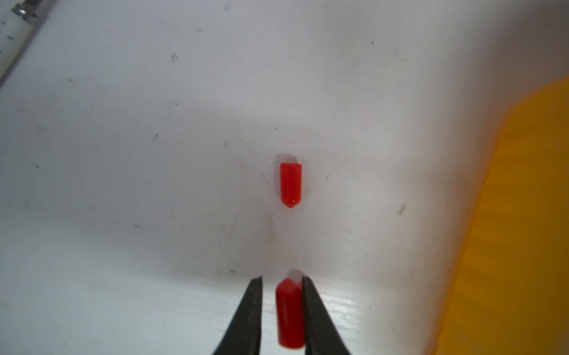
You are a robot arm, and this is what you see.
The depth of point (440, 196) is 12.3 cm.
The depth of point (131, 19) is 12.3 cm.
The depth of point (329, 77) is 12.4 cm.
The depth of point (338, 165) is 12.3 cm.
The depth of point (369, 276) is 12.2 cm.
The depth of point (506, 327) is 8.6 cm.
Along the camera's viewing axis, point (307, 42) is 12.5 cm out.
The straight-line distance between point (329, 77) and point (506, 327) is 14.2 cm.
